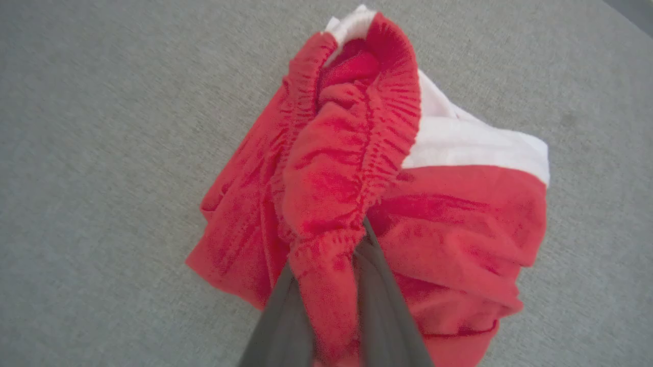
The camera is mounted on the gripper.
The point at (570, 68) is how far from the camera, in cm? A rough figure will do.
approximately 16 centimeters
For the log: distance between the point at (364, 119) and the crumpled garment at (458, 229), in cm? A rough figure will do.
approximately 5 centimeters
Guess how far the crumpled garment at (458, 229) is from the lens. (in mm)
approximately 95 millimeters
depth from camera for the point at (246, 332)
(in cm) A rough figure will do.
approximately 12 centimeters
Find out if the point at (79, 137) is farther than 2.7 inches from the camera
yes
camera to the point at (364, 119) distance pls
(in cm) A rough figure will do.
approximately 9 centimeters
